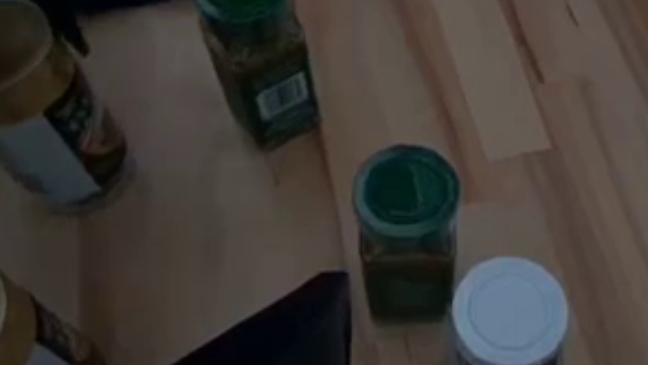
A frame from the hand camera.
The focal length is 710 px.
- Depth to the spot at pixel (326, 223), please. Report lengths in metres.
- 0.413 m.
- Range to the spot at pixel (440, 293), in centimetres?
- 34.4 cm.
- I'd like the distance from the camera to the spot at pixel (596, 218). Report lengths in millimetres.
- 395 mm.
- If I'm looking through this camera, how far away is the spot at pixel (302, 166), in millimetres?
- 435 mm.
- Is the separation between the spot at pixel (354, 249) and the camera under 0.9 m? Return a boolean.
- True
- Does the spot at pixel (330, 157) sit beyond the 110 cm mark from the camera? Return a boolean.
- False
